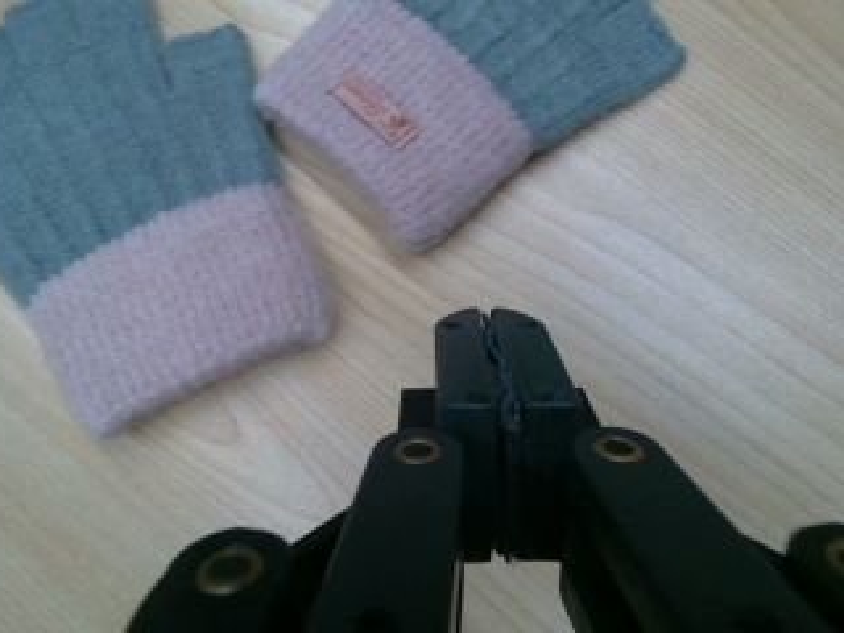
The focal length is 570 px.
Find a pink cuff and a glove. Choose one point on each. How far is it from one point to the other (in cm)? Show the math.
Pink cuff: pixel (378, 93), depth ≈ 19.3 cm
Glove: pixel (85, 130), depth ≈ 18.5 cm
Gap across the image ≈ 9.6 cm
Depth gap = 19.3 - 18.5 = 0.8 cm
Straight-line distance = √(gap across the image² + depth gap²) = √(9.6² + 0.8²) = 9.6 cm
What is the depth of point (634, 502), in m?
0.061
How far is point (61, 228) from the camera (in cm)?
17.8
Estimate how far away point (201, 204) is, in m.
0.181
